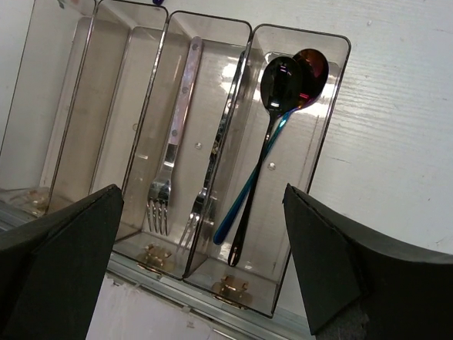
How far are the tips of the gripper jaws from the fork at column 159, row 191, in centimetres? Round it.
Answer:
18
